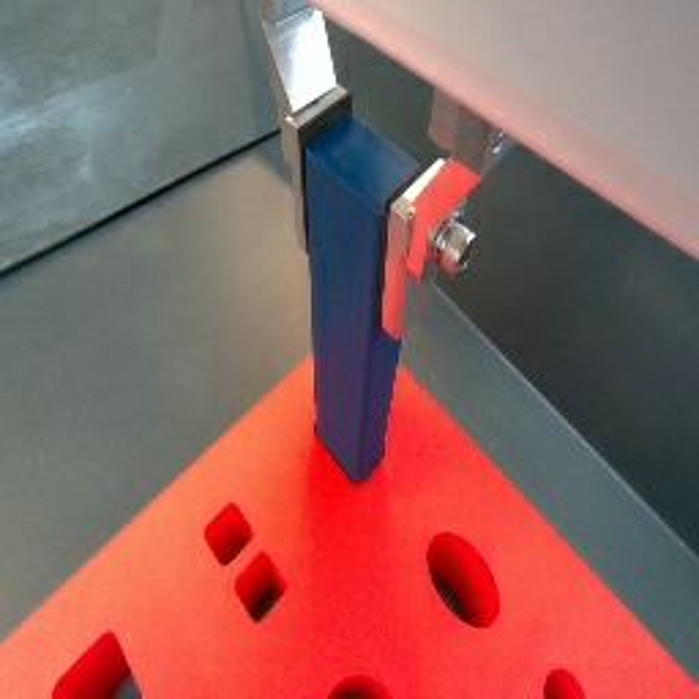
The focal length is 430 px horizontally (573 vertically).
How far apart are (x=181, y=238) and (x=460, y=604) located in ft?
0.965

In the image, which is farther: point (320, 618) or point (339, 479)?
point (339, 479)

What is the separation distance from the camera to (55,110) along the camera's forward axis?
34.1cm

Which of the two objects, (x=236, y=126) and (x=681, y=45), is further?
(x=236, y=126)

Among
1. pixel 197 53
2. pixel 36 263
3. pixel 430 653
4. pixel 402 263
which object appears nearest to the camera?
pixel 402 263

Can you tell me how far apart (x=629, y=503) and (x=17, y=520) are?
14.82 inches

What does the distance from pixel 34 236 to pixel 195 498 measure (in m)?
0.247

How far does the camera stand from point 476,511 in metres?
0.213

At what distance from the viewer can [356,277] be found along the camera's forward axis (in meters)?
0.139

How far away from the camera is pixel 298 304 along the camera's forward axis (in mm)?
334

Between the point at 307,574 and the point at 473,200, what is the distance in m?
0.226

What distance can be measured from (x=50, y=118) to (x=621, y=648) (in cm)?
45.6

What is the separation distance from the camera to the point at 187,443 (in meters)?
0.275

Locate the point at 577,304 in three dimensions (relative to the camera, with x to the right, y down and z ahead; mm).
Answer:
(153, -22, 275)

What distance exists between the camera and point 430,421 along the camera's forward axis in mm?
235

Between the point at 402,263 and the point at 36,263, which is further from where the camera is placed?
the point at 36,263

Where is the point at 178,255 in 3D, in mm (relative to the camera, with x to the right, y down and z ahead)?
(-134, -58, 350)

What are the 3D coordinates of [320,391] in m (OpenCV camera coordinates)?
(-0.010, 0.015, 0.200)

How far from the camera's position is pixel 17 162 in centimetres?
33.0

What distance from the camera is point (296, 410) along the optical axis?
23.4cm

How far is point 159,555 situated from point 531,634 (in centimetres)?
17.0

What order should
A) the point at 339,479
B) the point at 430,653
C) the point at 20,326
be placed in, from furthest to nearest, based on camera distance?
the point at 20,326 > the point at 339,479 > the point at 430,653

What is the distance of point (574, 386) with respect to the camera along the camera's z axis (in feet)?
0.946
